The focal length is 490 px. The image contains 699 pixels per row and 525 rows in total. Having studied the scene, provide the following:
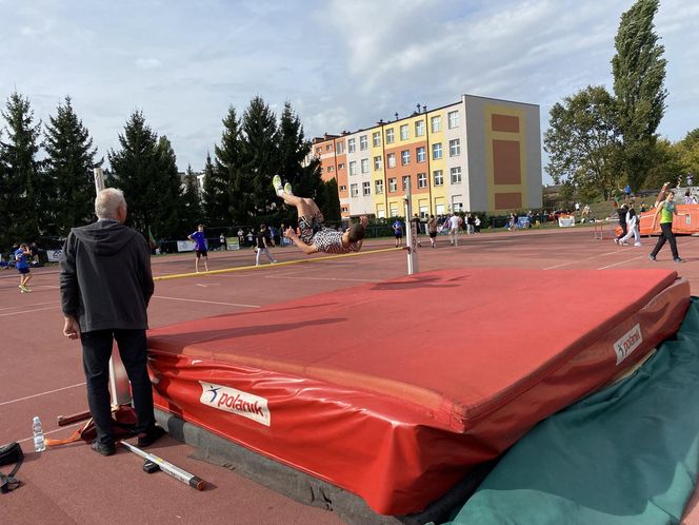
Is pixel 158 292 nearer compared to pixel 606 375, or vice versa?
pixel 606 375

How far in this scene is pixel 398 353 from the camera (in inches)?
114

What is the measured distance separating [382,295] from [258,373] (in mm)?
2851

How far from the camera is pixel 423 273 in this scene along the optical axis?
7309mm

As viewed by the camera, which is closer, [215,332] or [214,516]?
[214,516]

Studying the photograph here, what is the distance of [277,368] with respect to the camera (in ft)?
9.14

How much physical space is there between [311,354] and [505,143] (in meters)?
51.7

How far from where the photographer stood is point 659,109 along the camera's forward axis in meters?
44.6

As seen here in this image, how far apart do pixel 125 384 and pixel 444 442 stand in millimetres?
3079

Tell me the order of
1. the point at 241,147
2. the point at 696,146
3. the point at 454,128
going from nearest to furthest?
the point at 241,147 < the point at 454,128 < the point at 696,146

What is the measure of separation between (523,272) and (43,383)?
579cm

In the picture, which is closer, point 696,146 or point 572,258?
point 572,258

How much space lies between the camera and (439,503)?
90.9 inches

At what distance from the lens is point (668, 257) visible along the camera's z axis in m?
13.0

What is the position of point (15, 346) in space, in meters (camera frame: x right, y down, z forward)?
(-4.98, 1.25, 7.24)

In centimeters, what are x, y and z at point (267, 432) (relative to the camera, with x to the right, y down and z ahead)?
(-47, 98, 280)

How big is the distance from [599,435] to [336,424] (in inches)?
62.8

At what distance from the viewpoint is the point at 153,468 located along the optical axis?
3.17 meters

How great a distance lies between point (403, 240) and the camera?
1344 inches

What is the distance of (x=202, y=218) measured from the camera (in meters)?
42.1

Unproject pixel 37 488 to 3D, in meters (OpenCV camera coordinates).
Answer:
(-1.95, 1.41, 3.03)

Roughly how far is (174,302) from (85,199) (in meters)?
30.7

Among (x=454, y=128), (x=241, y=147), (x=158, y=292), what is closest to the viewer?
(x=158, y=292)
